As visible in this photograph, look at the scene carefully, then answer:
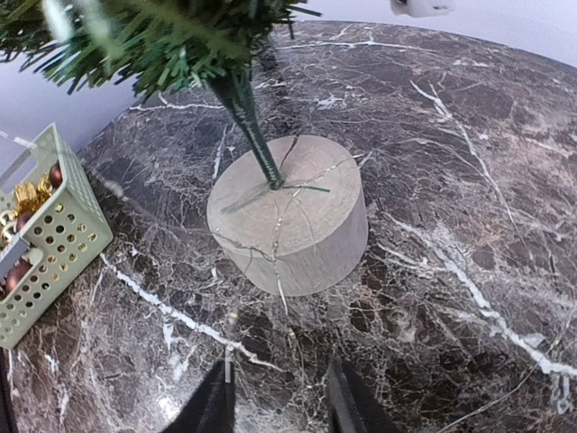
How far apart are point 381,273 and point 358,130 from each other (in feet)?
0.47

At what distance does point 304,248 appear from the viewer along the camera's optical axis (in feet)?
0.49

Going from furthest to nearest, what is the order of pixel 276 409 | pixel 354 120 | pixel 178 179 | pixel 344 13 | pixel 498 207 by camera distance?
pixel 344 13 > pixel 178 179 > pixel 354 120 > pixel 498 207 > pixel 276 409

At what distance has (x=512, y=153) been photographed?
19.5cm

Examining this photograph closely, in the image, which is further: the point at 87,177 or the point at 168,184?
the point at 87,177

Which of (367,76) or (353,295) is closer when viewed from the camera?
(353,295)

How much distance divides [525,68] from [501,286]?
0.29m

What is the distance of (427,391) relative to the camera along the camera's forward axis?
128 millimetres

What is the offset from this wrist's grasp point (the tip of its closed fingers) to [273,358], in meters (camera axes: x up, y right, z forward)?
(-0.030, -0.004, 0.072)

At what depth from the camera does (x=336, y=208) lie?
0.16 m

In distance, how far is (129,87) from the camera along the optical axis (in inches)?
20.91

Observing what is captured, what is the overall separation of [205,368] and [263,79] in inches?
13.89

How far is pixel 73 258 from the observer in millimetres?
254

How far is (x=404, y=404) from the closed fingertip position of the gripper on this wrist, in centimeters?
8.3

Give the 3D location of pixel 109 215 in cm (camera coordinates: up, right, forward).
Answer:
(0.2, -19.0, 30.8)

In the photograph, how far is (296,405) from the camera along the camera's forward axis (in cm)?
6.7

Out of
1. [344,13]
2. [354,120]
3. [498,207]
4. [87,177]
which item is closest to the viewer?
[498,207]

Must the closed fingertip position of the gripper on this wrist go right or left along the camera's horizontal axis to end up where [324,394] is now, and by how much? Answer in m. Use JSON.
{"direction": "right", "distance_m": 0.023}

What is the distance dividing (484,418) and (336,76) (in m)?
0.35

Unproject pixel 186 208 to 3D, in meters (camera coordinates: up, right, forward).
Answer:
(0.007, -0.085, 0.270)

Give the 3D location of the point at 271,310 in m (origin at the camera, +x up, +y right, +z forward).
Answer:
(-0.058, -0.005, 0.185)

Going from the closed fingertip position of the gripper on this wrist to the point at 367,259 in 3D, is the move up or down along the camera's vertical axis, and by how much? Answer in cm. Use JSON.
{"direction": "up", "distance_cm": 2.6}

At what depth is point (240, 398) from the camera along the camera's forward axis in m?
0.15

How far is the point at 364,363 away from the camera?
0.15 metres

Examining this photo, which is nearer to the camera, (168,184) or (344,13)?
(168,184)

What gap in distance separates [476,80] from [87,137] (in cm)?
63.5

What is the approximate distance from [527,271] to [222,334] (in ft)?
0.64
